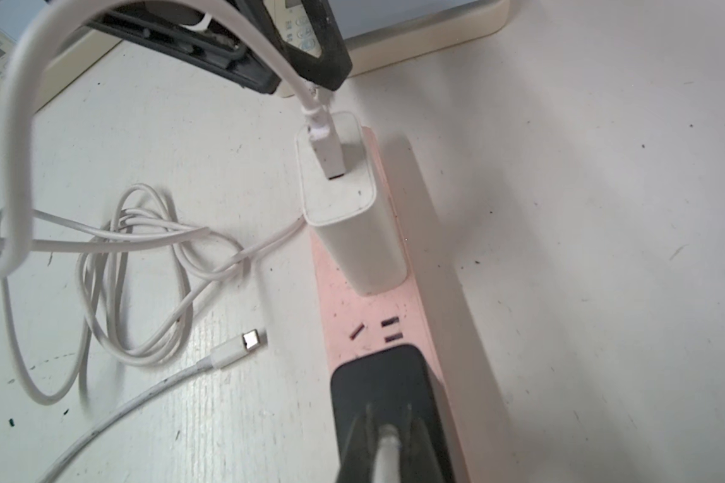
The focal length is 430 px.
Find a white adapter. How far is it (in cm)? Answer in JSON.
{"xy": [345, 204], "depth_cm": 13.7}
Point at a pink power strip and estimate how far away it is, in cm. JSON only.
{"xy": [353, 315], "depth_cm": 18.0}
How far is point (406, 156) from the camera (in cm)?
25.3
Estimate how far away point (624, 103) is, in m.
0.241
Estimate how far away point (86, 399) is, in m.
0.216
